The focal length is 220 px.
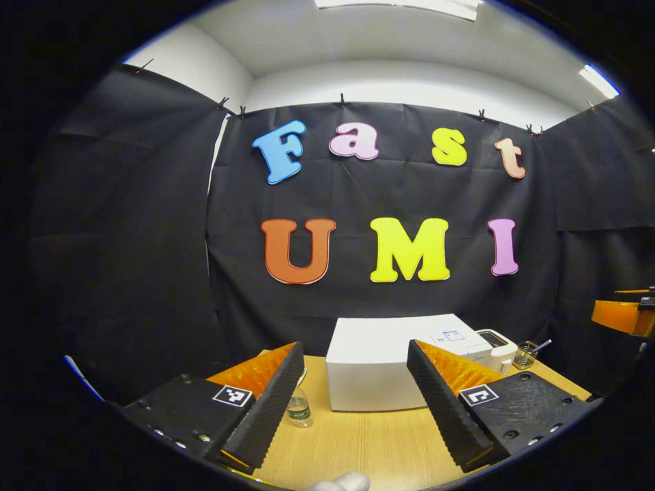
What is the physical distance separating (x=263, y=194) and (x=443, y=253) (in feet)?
2.64

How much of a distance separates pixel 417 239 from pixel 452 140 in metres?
0.59

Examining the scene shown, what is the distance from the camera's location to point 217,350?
0.79 m

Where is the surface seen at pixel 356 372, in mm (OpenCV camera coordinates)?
(50, 297, 378)

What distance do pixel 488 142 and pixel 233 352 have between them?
1726 mm

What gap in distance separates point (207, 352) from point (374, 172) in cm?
113.6

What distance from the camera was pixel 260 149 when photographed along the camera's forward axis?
0.88 meters

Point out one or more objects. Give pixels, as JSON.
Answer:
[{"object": "bench", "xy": [369, 443]}]

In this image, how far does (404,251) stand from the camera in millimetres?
816

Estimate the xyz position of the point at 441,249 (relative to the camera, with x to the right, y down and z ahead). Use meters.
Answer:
(0.465, 0.020, 0.803)

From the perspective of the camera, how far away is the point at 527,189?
0.68 metres

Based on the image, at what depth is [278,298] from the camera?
84.1cm

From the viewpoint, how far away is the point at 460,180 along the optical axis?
2.612ft

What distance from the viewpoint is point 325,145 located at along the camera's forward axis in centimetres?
86.0

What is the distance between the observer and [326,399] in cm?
48.6
